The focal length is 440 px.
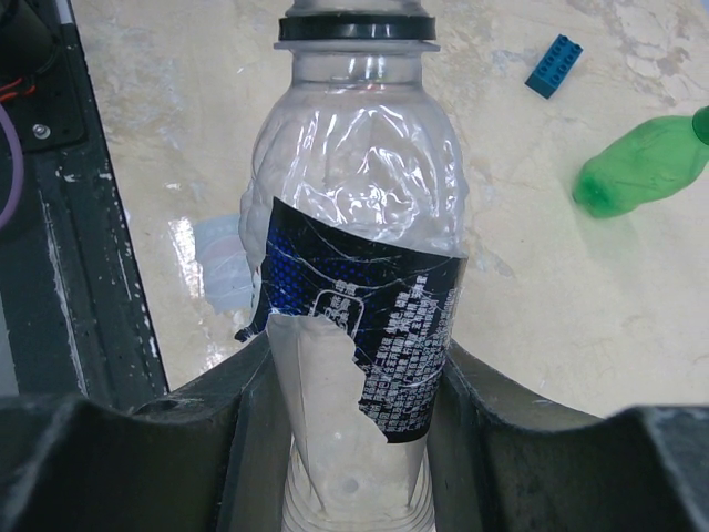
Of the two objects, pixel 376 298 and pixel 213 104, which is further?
pixel 213 104

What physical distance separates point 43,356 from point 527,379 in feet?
1.411

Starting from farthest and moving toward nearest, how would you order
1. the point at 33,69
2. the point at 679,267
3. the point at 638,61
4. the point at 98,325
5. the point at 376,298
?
the point at 638,61, the point at 679,267, the point at 33,69, the point at 98,325, the point at 376,298

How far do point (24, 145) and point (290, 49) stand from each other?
1.457 ft

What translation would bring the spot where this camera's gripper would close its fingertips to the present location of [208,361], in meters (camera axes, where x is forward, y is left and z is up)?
(0.235, 0.135, -0.061)

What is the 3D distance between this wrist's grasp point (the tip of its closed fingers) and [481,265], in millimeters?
303

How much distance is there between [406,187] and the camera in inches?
2.99

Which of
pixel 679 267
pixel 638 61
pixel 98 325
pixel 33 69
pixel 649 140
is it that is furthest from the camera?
pixel 638 61

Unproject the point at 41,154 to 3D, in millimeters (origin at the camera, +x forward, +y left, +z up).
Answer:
(401, 300, 110)

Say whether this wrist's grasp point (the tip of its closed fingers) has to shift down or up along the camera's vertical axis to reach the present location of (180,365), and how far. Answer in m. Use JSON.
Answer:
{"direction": "down", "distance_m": 0.063}

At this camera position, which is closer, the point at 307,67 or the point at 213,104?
the point at 307,67

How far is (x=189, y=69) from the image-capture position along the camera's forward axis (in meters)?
0.439

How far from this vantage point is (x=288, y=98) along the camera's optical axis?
80mm

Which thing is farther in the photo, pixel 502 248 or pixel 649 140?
pixel 502 248

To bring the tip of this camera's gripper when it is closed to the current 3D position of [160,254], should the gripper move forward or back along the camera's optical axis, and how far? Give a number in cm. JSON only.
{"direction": "forward", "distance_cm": 25.0}

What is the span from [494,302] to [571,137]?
8.06 inches

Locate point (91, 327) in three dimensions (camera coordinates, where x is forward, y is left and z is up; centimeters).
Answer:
(37.5, 23.6, -4.8)

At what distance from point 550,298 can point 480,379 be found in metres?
0.372

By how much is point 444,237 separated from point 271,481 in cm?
6.8

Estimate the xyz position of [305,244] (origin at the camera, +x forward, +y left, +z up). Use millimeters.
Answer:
(73, 10, 5)

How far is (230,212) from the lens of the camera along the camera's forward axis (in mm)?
412

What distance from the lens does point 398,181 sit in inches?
2.98

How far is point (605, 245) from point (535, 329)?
12.0cm

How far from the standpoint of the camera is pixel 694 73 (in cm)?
50.3

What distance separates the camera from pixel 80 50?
429 millimetres

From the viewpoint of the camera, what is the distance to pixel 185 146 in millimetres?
422

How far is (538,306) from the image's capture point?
0.426 metres
